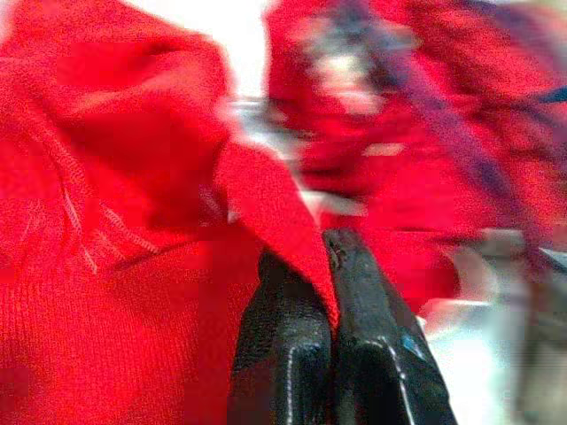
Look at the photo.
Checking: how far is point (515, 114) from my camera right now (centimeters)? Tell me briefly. Close to 25.5 cm.
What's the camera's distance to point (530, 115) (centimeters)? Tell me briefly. Depth: 25.6 cm.
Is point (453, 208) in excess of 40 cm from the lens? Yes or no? No.
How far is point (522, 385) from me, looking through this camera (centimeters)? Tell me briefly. Depth: 20.5 cm.
